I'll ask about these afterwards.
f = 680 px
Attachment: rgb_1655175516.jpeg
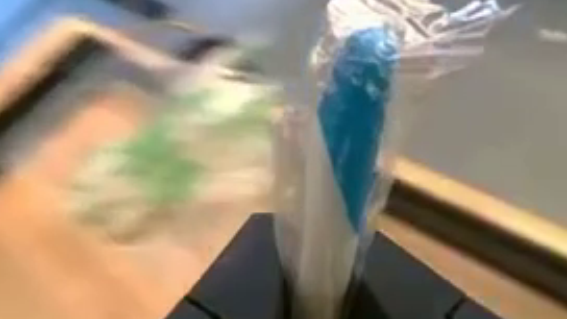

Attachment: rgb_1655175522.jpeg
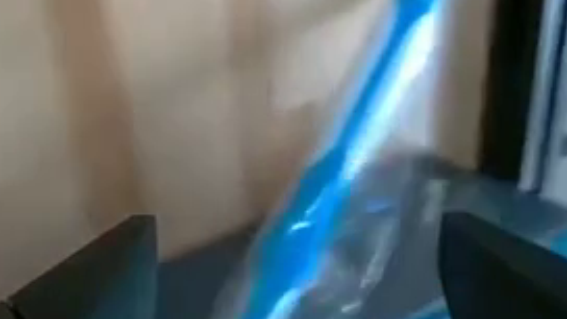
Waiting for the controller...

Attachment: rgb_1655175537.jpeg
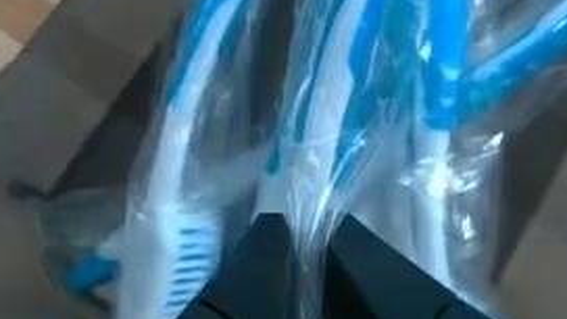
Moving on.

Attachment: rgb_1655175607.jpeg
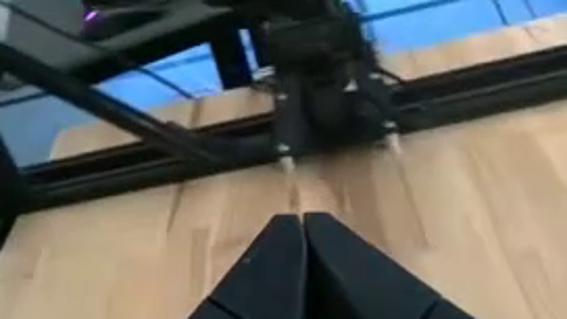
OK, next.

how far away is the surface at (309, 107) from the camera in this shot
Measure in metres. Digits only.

0.694

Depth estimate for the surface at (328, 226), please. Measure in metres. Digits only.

0.101

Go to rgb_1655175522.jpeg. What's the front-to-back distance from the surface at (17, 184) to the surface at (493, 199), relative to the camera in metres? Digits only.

0.049

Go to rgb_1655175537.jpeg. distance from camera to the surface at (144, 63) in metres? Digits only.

0.200

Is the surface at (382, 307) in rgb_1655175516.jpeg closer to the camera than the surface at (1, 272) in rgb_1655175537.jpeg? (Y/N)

Y

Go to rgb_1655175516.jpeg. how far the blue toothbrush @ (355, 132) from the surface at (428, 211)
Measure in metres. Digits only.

0.364

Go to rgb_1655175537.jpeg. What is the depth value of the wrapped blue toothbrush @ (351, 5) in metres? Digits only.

0.129

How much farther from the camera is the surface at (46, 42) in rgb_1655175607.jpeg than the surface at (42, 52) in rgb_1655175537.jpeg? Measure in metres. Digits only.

0.790

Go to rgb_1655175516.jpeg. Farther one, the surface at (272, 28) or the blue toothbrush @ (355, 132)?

surface at (272, 28)

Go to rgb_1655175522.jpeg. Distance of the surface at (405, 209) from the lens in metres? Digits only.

0.197

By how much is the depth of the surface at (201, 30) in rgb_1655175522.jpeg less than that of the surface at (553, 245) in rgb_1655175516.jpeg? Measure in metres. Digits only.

0.215

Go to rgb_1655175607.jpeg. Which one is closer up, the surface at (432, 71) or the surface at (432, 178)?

surface at (432, 178)

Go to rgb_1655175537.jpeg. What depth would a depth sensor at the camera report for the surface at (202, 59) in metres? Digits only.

0.133

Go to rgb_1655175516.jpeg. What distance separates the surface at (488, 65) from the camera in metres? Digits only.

1.739

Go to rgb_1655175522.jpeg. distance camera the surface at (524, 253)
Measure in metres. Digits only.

0.089

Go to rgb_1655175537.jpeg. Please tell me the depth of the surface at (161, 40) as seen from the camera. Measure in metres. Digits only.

0.202

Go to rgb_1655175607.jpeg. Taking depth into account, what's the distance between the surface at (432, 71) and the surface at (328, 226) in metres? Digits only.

0.710

